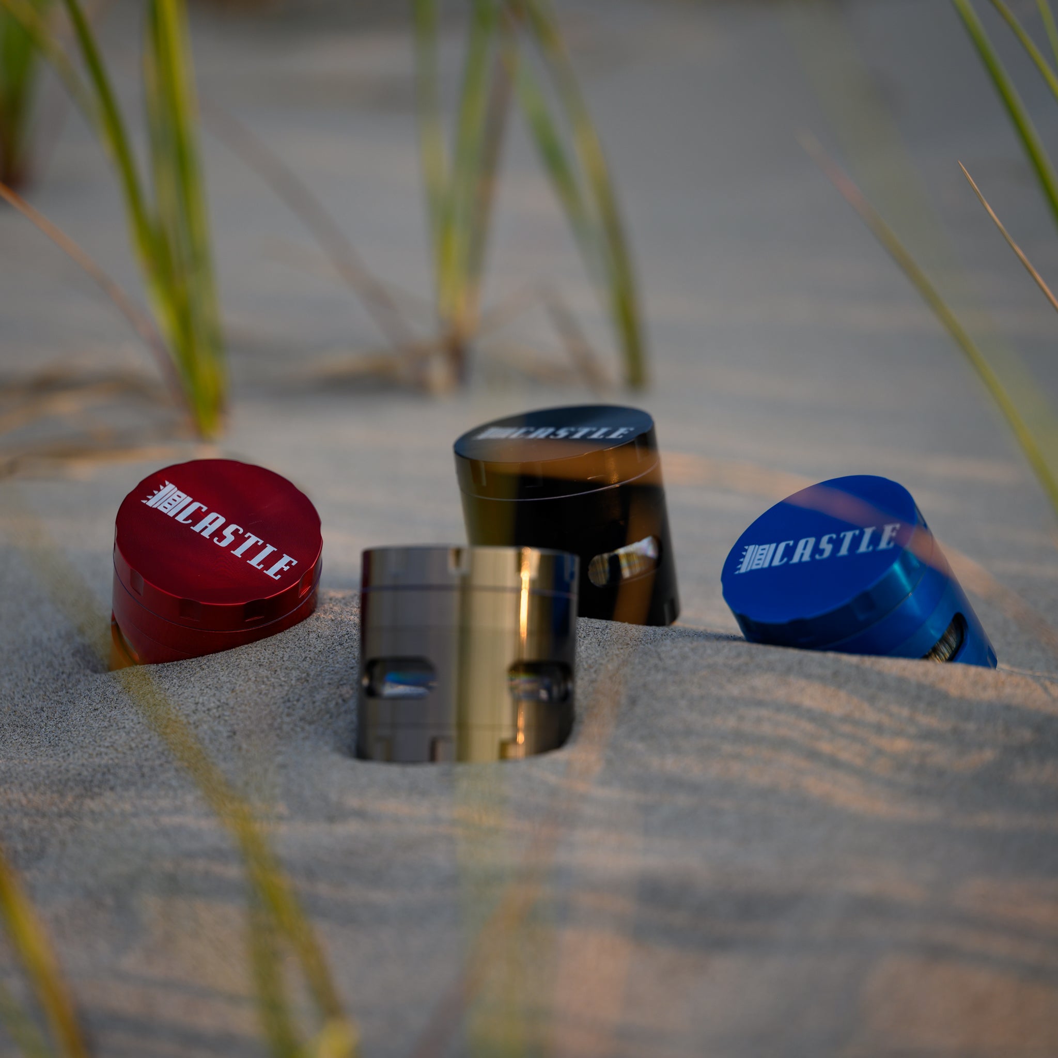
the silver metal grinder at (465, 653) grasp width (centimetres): 6.3
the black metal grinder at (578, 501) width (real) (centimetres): 4.9
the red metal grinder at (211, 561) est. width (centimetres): 5.5
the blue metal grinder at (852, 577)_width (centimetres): 4.6
